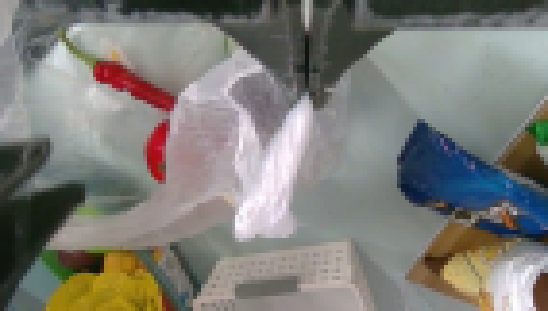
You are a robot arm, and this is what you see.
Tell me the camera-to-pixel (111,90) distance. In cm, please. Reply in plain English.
In camera coordinates, pixel (111,90) has a depth of 47.5 cm.
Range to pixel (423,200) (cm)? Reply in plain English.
In camera coordinates, pixel (423,200) has a depth of 43.5 cm.
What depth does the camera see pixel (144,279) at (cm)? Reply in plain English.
Along the camera's viewing axis, pixel (144,279) is 52.9 cm out.
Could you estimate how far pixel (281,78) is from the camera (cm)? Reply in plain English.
Measured from the camera, pixel (281,78) is 11.3 cm away.
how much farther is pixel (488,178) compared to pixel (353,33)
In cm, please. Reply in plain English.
The extra depth of pixel (488,178) over pixel (353,33) is 24.4 cm.
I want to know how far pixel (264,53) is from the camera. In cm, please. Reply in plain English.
Pixel (264,53) is at a depth of 9.6 cm.
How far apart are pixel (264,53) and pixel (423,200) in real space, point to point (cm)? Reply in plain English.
distance from pixel (264,53) to pixel (423,200) is roughly 38.1 cm
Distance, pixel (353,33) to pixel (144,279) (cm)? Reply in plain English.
Straight-line distance, pixel (353,33) to pixel (144,279): 51.1 cm.
